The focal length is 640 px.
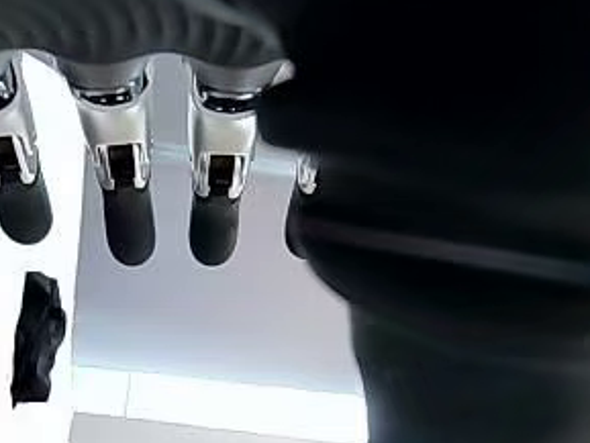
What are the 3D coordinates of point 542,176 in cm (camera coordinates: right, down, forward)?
(2.1, -0.3, 6.0)

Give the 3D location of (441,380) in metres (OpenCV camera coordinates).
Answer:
(0.015, 0.017, 0.068)

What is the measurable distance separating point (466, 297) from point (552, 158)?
0.56 inches

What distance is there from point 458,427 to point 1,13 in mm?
76

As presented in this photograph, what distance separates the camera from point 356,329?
0.08 m

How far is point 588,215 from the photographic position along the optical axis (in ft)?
0.20

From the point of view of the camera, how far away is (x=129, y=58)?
0.10m

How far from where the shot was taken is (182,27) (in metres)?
0.09

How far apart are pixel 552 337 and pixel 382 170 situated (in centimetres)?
2.2

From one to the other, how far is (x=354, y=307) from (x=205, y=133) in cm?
9.3

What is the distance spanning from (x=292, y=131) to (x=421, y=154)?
1.4cm

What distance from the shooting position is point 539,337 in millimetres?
63

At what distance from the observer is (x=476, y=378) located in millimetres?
66

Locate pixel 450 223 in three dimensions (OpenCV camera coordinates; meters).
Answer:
(0.015, 0.001, 0.065)

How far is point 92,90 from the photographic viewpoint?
13.6 centimetres

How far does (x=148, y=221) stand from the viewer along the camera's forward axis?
0.629 feet

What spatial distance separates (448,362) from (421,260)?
0.036ft

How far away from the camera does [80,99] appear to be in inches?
5.63
